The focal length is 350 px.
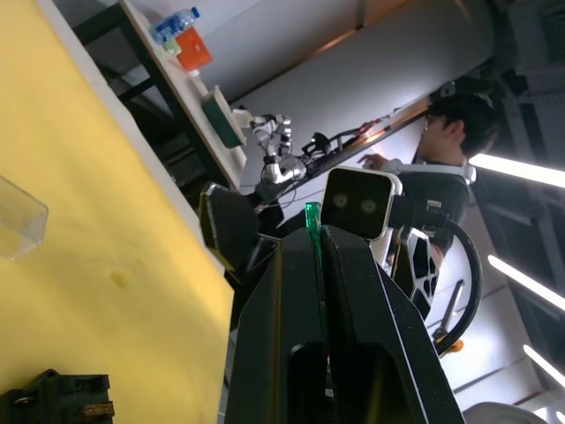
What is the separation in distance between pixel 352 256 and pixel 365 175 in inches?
5.19

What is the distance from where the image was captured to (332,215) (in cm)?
20.3

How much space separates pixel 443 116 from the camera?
1.101 m

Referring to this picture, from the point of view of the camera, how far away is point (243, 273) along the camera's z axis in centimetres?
18.2

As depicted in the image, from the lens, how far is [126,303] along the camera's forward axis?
0.983 feet

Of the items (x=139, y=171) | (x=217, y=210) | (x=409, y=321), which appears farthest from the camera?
(x=139, y=171)

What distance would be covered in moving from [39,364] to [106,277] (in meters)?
0.101

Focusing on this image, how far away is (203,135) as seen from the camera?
1.196 m

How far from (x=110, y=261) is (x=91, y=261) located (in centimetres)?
2.8

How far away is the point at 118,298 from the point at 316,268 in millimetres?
273

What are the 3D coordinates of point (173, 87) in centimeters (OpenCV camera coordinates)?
(-36.3, -40.6, 115.0)

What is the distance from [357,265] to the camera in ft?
0.234

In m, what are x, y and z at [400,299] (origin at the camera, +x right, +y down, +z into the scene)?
(0.023, 0.017, 0.068)

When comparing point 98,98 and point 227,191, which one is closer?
point 227,191

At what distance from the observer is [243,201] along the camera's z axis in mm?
174

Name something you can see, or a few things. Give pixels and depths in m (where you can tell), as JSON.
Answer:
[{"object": "clear cover", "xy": [20, 217]}, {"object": "green fuse", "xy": [311, 221], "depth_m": 0.099}]

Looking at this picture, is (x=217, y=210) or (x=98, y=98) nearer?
(x=217, y=210)

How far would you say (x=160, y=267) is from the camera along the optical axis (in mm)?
397
